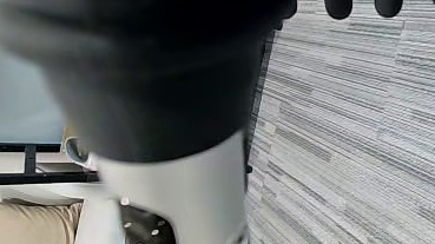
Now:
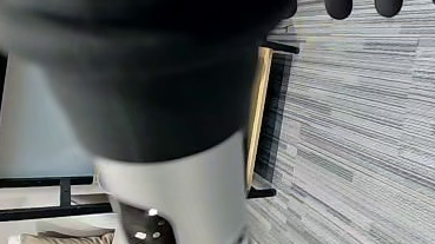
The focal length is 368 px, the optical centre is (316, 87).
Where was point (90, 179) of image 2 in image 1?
[56, 147]
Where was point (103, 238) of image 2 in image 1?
[71, 208]
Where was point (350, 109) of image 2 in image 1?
[331, 89]
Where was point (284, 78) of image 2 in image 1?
[266, 54]
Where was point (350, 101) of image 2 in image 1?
[332, 82]
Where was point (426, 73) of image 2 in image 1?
[409, 57]
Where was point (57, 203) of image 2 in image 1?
[21, 170]
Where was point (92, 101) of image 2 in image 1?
on the gripper
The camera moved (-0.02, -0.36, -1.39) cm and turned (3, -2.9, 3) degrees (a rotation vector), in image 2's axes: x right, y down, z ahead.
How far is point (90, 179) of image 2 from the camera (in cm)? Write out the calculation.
Same point in image 1: (56, 147)
Lens distortion: small
With the camera's turn undone = (56, 147) rotated by (-3, 2.9, -3) degrees = (84, 177)
Parallax in x = 84 - 90 = -6 px, too small to triangulate
Depth ≈ 113.7 cm
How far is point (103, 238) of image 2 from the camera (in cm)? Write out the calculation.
Same point in image 1: (71, 208)
Lens distortion: small
With the camera's turn undone = (71, 208) rotated by (-3, 2.9, -3) degrees = (100, 238)
Parallax in x = 100 - 103 = -3 px, too small to triangulate
Depth ≈ 148.2 cm
